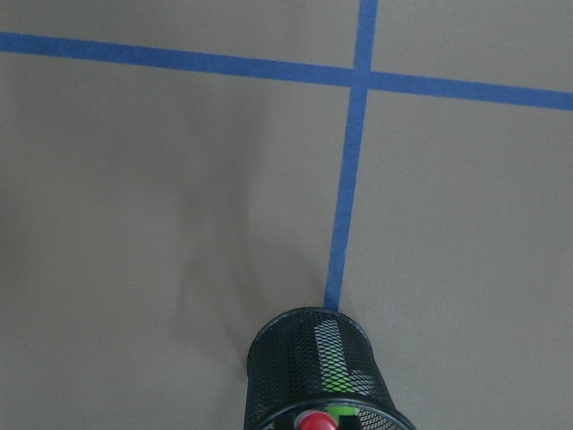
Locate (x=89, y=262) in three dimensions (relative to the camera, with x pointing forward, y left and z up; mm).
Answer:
(252, 119, -28)

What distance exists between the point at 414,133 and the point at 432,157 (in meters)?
0.02

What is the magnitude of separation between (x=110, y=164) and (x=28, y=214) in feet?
0.19

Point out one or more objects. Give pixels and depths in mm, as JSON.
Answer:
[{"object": "cup", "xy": [322, 359], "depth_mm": 212}]

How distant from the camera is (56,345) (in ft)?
0.86

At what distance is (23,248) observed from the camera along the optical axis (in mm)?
249

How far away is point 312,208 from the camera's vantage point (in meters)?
0.25

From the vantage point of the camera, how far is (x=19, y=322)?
0.26 meters

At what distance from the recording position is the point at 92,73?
0.23 metres

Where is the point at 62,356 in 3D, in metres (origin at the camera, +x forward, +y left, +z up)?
(0.264, 0.143, -0.090)

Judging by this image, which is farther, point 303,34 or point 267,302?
point 267,302

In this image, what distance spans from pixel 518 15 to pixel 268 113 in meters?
0.15

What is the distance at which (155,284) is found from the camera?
0.843 feet

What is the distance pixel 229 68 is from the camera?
232 mm

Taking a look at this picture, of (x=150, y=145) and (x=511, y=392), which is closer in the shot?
(x=150, y=145)

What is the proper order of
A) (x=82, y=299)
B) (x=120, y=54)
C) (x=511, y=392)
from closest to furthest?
(x=120, y=54)
(x=82, y=299)
(x=511, y=392)

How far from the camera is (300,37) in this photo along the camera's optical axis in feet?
0.76

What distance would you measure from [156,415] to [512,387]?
24.1 centimetres
